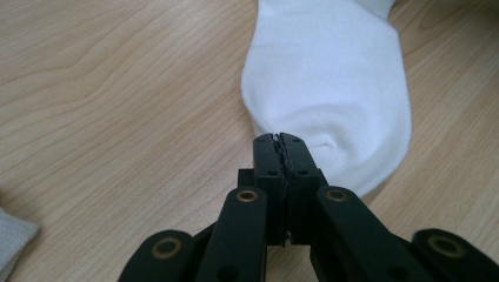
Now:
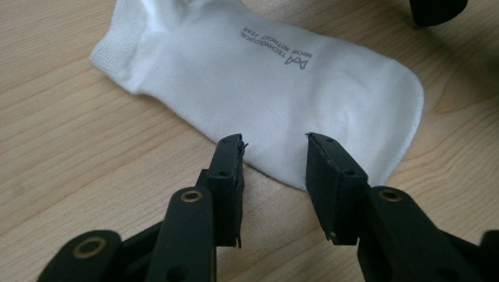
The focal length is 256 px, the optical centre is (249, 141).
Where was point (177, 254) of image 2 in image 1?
on the gripper
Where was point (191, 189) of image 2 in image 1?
on the gripper
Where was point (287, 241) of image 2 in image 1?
out of view
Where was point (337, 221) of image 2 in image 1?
on the gripper
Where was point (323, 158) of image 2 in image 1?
on the gripper
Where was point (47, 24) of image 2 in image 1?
out of view
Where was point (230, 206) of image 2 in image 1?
on the gripper
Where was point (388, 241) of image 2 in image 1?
on the gripper
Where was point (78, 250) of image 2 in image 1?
on the gripper
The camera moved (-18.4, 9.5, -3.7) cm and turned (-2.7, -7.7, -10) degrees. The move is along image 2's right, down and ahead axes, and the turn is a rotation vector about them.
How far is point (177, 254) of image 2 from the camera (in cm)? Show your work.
Match in image 1: it moves with the camera, so can't triangulate
Depth ≈ 5.0 cm
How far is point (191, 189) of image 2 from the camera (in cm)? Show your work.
Match in image 1: it moves with the camera, so can't triangulate
Depth ≈ 7.1 cm
